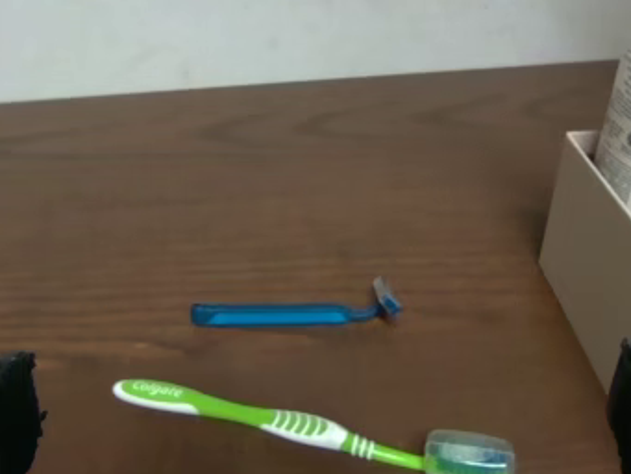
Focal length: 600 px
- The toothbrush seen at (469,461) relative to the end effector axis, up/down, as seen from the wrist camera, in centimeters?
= down by 14.6
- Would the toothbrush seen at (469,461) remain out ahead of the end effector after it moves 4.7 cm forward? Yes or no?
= yes
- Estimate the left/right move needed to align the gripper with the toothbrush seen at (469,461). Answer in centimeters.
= right by 6.6
